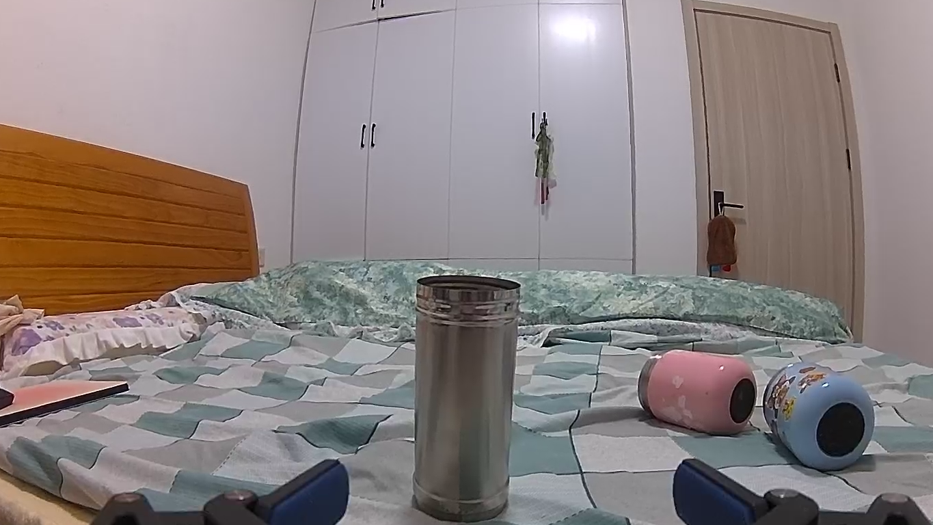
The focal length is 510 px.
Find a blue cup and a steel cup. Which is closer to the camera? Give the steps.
Blue cup: at (820, 413), depth ≈ 35.5 cm
Steel cup: at (463, 398), depth ≈ 29.3 cm
Compare the depths: 29.3 < 35.5
Answer: steel cup
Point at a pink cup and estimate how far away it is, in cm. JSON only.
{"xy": [697, 392], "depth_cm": 49.2}
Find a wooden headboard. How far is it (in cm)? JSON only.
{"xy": [106, 217], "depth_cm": 117.9}
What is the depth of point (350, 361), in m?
0.942
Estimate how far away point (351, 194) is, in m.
2.467
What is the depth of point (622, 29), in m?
2.212
